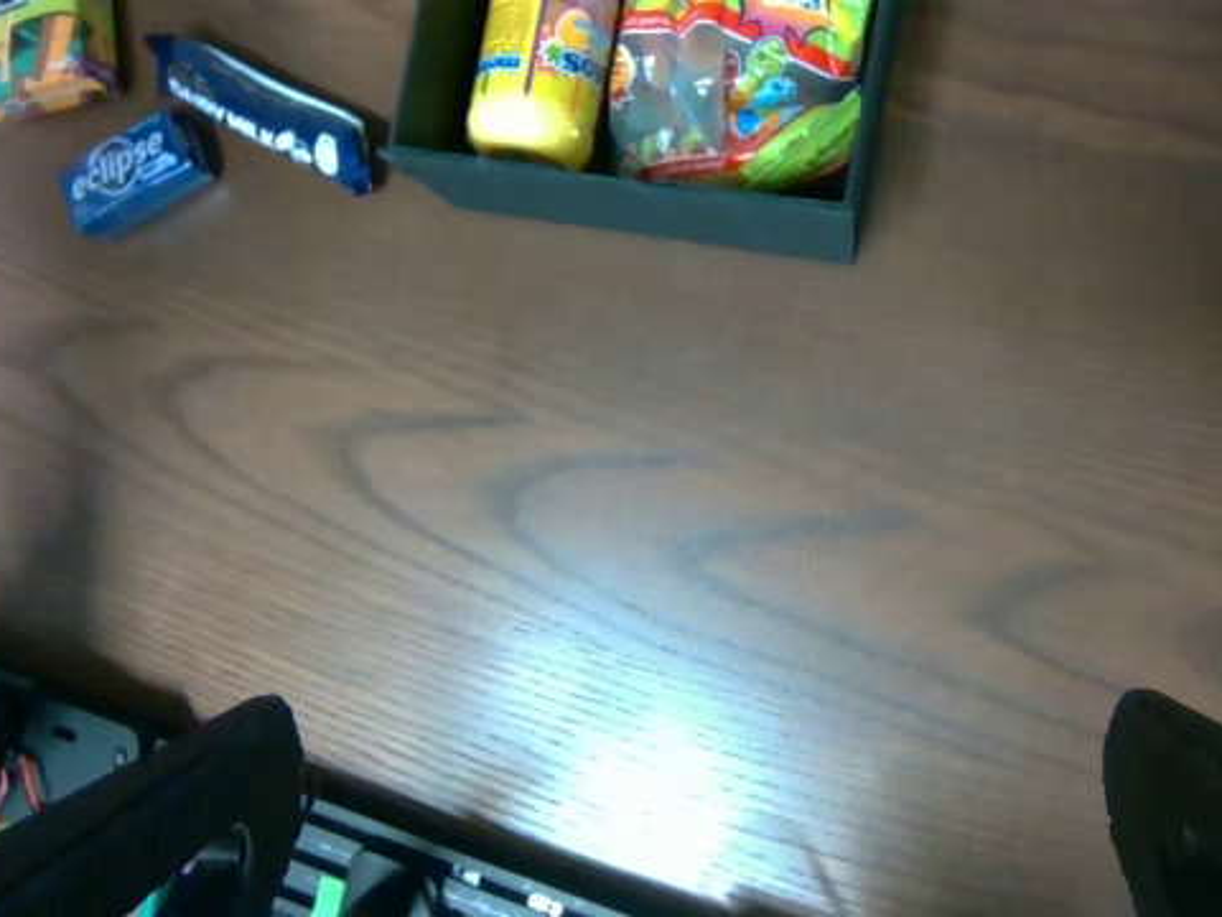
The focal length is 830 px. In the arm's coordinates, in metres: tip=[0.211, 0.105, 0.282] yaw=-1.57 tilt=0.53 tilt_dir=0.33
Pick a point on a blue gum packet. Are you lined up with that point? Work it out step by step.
Blue gum packet: at (271, 113)
Where the gripper would land: (808, 573)
Error right in the image ≈ -0.265 m
Error up in the image ≈ 0.225 m
Image right, in the arm's axes = (cos(yaw), sin(yaw)) = (cos(-1.57), sin(-1.57)) = (0.001, -1.000)
Image up, in the arm's axes = (-sin(yaw), cos(yaw)) = (1.000, 0.001)
Move = error right · image right + error up · image up = -0.265 · (0.001, -1.000) + 0.225 · (1.000, 0.001) = (0.225, 0.265) m
New position = tip + move = (0.211, 0.105) + (0.225, 0.265) = (0.436, 0.370) m
Distance to move = √(0.225² + 0.265²) = 0.348 m
Lined up (within 0.02 m)? 0.348 ≥ 0.02, so no
